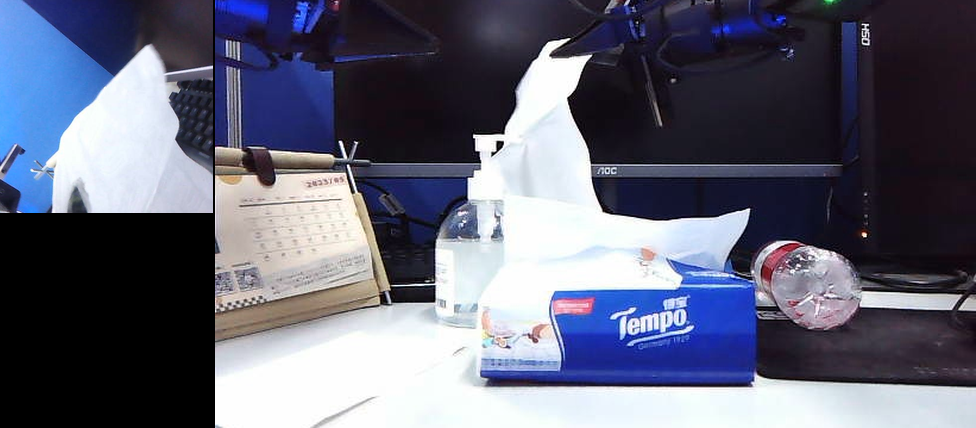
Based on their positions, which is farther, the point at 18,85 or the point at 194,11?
the point at 18,85

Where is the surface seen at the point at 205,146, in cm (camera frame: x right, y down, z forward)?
(13.1, 5.3, 31.0)

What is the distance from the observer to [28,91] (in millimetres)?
538

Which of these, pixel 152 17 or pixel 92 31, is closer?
pixel 152 17

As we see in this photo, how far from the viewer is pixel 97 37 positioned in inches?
11.31

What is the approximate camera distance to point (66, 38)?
54.2 cm

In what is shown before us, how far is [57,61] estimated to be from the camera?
546mm

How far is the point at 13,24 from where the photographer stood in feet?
1.630

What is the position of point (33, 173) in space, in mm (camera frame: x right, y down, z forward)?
(-191, 176, 582)

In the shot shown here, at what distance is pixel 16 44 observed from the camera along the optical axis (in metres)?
0.508

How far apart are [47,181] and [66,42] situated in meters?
0.366

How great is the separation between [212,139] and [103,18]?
208 mm

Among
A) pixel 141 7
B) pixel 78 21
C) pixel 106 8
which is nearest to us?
pixel 141 7

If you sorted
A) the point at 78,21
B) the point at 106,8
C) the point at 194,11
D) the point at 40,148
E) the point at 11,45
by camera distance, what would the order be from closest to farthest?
the point at 194,11 < the point at 106,8 < the point at 78,21 < the point at 11,45 < the point at 40,148

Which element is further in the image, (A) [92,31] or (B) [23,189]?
(B) [23,189]

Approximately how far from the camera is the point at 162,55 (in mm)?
246

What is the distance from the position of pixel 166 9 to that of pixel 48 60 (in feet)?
1.318

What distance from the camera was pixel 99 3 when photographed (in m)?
0.225

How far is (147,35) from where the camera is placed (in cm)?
23.0

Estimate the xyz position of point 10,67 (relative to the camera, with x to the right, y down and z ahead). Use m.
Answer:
(-0.225, -0.092, 0.514)

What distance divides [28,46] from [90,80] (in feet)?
0.563

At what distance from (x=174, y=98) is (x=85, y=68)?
0.250 meters

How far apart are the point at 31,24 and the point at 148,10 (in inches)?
15.35
